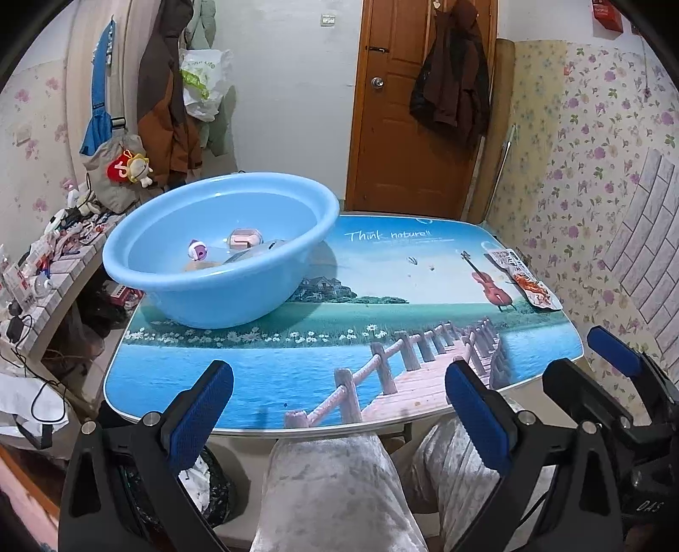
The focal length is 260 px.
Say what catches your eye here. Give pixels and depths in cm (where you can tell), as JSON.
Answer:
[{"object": "small pink box", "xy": [243, 238], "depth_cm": 29.1}, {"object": "little purple-and-white toy", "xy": [197, 252], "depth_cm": 25.6}, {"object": "round pale-blue plastic basin", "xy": [204, 293]}]

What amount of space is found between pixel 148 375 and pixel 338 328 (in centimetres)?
19.4

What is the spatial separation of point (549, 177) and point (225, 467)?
6.121ft

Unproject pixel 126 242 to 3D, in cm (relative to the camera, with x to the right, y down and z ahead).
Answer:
(-23.5, -5.0, 21.5)

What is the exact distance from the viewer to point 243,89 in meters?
1.145

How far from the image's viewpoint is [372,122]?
1361 millimetres

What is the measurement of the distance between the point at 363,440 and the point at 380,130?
1.643 m

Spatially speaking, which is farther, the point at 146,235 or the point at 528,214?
the point at 528,214

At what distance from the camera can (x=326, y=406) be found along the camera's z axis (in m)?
0.189

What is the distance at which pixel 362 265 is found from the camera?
0.342m

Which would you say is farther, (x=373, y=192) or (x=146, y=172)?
(x=373, y=192)

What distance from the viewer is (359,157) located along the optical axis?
151.3cm

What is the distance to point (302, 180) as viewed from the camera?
0.312m

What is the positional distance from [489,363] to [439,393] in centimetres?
7.2

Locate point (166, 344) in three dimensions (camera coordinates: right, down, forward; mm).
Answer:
(-174, 57, 218)

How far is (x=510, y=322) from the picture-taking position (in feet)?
0.900

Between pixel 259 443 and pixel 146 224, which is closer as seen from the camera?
pixel 146 224

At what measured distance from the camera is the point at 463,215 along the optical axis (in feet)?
5.917
